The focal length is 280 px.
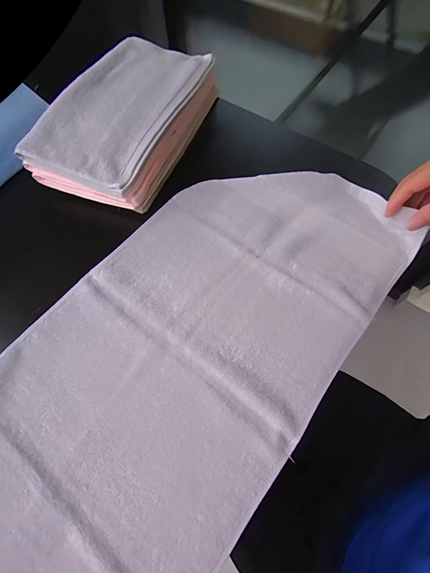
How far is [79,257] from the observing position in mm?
773

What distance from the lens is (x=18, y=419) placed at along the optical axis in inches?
12.24

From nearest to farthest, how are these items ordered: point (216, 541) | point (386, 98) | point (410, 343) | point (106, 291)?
point (216, 541) < point (106, 291) < point (410, 343) < point (386, 98)

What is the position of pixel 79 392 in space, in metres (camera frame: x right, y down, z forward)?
(-0.156, 0.121, 0.320)

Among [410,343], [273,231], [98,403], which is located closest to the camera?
[98,403]

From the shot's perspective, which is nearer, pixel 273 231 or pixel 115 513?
pixel 115 513

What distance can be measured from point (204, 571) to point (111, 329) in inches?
10.04

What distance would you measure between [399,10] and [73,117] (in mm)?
1787

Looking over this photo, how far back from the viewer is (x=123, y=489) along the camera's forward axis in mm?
280

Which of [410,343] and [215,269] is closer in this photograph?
[215,269]

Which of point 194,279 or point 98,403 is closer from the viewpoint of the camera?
point 98,403

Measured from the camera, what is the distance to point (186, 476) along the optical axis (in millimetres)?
282

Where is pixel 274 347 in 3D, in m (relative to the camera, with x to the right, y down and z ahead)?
(0.072, 0.074, 0.338)

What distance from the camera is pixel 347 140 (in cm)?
168.7

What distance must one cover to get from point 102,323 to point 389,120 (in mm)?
1864

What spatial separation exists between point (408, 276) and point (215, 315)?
1.104m

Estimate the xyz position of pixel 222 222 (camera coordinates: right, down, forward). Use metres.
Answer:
(0.012, -0.095, 0.418)

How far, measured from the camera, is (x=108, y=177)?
395 millimetres

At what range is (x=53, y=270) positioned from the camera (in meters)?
0.746

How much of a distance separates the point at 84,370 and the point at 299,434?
0.829ft

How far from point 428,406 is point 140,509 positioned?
1135 millimetres

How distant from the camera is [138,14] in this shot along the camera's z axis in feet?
2.810

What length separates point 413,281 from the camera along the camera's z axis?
1129mm
